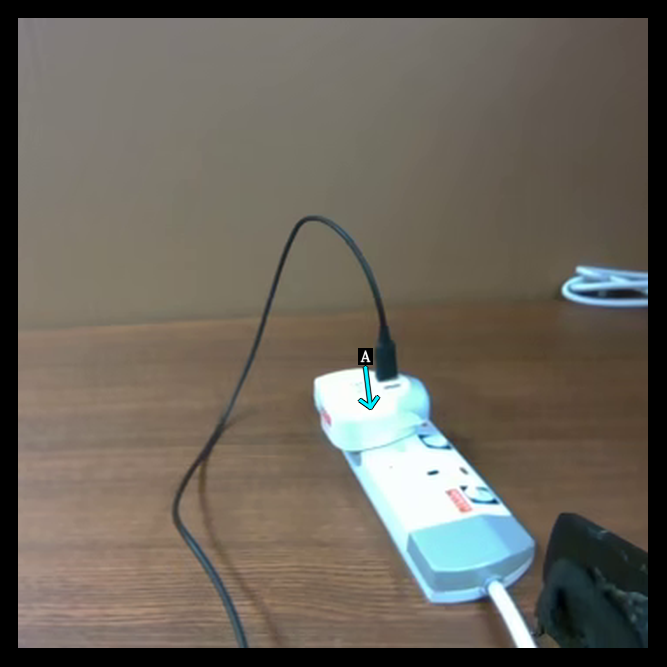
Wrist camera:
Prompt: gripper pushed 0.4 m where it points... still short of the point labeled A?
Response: nope

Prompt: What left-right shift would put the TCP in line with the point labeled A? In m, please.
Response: right by 0.06 m

